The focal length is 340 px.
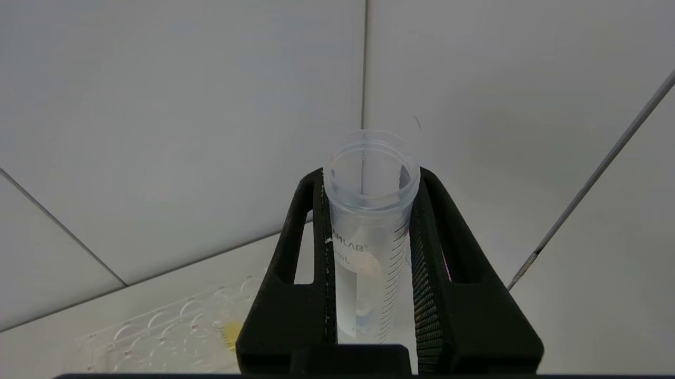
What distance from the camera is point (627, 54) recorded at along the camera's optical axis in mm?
172

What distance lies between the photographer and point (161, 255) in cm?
50.2

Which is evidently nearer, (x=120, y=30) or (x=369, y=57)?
(x=120, y=30)

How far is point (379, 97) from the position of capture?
428mm

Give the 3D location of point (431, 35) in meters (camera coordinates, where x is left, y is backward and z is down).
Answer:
(-0.080, -0.301, -0.140)

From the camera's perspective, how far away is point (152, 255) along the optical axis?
494 mm

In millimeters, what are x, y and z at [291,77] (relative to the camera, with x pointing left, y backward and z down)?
(56, -399, -136)

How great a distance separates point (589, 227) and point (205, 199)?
0.424 m

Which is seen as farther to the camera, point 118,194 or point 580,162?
point 118,194

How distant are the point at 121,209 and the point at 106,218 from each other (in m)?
0.022

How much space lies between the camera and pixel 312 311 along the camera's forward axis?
0.324 feet

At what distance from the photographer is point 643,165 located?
0.596 ft

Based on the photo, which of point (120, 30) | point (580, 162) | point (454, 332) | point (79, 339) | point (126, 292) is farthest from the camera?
point (126, 292)

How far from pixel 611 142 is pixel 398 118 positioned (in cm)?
23.5

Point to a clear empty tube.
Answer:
[369,231]

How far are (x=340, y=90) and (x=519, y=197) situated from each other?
261 mm

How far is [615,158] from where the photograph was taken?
0.193 meters

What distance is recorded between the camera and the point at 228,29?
1.092 feet
